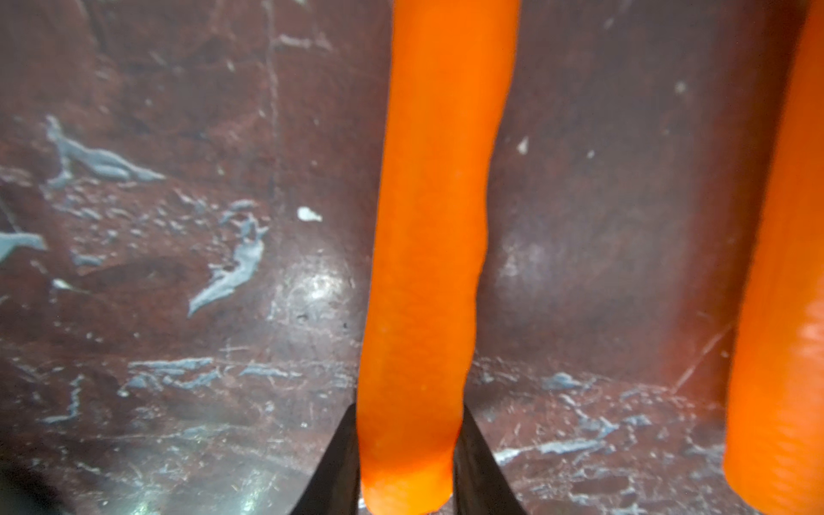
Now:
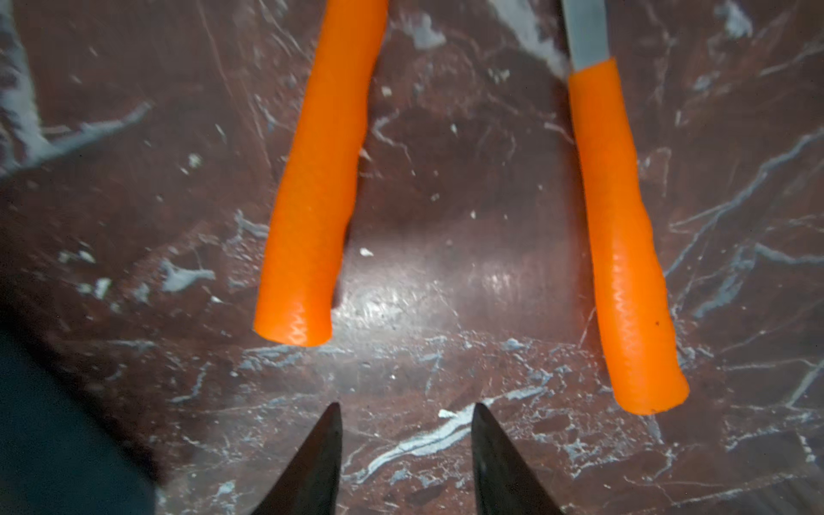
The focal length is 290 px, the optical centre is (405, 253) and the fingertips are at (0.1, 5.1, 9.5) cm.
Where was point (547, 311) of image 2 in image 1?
[633, 335]
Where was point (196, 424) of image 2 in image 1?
[89, 450]
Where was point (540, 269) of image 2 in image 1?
[638, 265]
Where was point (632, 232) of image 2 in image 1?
out of view
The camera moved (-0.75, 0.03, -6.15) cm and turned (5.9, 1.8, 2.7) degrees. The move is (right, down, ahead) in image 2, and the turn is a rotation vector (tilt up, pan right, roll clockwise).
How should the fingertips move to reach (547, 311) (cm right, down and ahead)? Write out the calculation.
Match in image 1: (633, 335)
Lens distortion: small
With the camera's turn undone = (633, 335) rotated by (-5.9, -1.8, -2.7) degrees = (630, 355)
Parallax in x = 630 - 547 = 83 px
Pixels from centre = 630 - 405 = 225 px
Depth = (focal length * move right - pixels from centre * move ahead) / parallax = (290 * (-0.75) - 225 * (-6.15)) / 83 = (-217.5 - (-1383.75)) / 83 = 1166.25 / 83 = 14.1 cm
Right of the camera: about 6.9 cm
Down from the camera: about 2.6 cm
Offset = (right, down, depth) - fingertips = (6.9, 2.6, 14.1) - (0.1, 5.1, 9.5) = (6.8, -2.5, 4.6) cm
Is that point where the fingertips would close? no
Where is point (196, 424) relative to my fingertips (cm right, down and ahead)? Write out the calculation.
Match in image 1: (89, 450)
Lens distortion: small
With the camera's turn undone = (89, 450) rotated by (-5.9, -1.8, -2.7) degrees = (51, 523)
Parallax in x = 51 - 196 = -145 px
Pixels from centre = 51 - 405 = -354 px
Depth = (focal length * move right - pixels from centre * move ahead) / parallax = (290 * (-0.75) - (-354) * (-6.15)) / (-145) = (-217.5 - 2177.1) / (-145) = -2394.6 / (-145) = 16.5 cm
Right of the camera: about -11.9 cm
Down from the camera: about 9.1 cm
Offset = (right, down, depth) - fingertips = (-11.9, 9.1, 16.5) - (0.1, 5.1, 9.5) = (-12.0, 4.0, 7.0) cm
Is that point where the fingertips would close? no
